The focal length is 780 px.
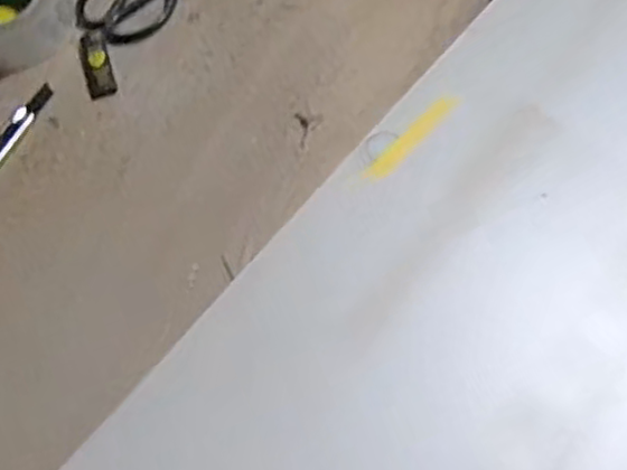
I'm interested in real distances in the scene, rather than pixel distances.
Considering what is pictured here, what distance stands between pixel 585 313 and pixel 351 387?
0.191m

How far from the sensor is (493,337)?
0.587 m

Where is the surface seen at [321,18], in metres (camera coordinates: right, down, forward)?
(0.008, -0.217, 0.787)

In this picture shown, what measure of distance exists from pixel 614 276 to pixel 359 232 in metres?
0.203

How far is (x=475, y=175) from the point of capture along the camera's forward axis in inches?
25.87

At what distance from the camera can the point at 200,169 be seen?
691 mm

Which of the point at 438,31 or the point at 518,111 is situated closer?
the point at 518,111

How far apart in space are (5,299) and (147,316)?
0.387 feet

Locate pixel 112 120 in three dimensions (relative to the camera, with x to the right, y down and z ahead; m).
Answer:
(-0.188, -0.107, 0.729)

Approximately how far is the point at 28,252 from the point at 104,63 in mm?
212

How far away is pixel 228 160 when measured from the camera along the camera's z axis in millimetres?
694

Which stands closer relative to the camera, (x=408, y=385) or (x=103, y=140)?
(x=408, y=385)

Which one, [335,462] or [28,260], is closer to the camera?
[335,462]

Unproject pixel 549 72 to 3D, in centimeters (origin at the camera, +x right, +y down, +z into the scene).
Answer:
(21.4, -14.8, 71.9)

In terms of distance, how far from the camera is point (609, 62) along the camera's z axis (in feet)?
2.411

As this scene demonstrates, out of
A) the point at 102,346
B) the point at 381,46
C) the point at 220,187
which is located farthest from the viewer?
the point at 381,46

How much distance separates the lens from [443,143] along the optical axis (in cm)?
67.0

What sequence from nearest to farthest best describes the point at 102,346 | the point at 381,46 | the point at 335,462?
the point at 335,462
the point at 102,346
the point at 381,46

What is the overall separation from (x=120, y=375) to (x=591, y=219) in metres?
0.399

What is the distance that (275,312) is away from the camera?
59.5 cm

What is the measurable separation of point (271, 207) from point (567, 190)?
0.248 m

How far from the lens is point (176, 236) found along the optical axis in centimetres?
66.1

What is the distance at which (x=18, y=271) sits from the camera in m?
0.647
